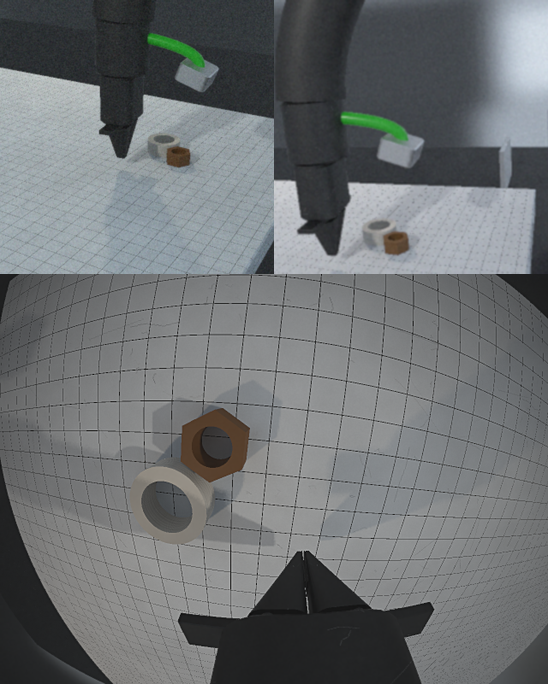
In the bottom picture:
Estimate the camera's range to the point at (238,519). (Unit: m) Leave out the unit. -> 0.147
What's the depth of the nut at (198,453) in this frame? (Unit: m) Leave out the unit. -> 0.123
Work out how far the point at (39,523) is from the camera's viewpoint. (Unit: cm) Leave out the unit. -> 15.7
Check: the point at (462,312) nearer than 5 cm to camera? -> No
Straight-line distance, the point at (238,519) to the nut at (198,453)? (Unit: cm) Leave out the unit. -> 4.9
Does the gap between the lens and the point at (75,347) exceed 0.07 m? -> Yes
